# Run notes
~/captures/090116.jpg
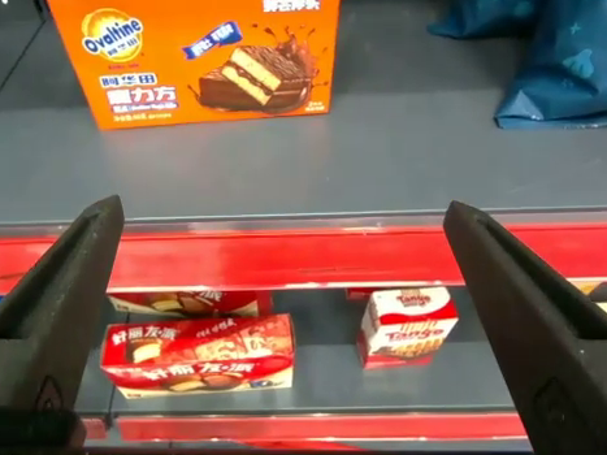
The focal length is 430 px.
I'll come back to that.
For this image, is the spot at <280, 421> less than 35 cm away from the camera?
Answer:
no
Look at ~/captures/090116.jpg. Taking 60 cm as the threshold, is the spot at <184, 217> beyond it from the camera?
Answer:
no
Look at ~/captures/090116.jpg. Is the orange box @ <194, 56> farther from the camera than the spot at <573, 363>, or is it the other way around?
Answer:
orange box @ <194, 56>
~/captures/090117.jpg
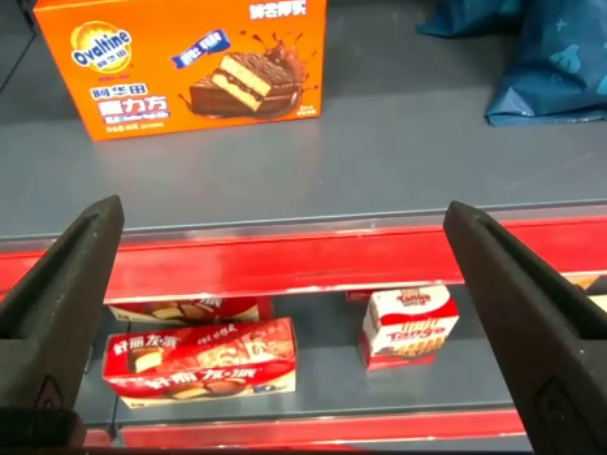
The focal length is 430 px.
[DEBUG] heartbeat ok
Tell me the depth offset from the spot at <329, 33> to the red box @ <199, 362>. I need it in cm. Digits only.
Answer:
9.0
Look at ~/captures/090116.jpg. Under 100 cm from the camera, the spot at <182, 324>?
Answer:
yes
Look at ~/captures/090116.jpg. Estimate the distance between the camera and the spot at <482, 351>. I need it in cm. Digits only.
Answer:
66.3
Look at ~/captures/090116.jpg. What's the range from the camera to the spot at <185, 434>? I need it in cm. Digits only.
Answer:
61.0
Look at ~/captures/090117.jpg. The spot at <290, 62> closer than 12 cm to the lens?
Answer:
no
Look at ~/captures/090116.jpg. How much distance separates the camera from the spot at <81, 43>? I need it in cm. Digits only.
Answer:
25.4
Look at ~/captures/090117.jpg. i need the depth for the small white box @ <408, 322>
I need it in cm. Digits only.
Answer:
54.8
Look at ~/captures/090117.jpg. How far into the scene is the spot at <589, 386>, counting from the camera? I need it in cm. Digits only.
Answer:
7.4
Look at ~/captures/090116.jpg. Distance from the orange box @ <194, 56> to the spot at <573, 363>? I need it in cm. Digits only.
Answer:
26.8
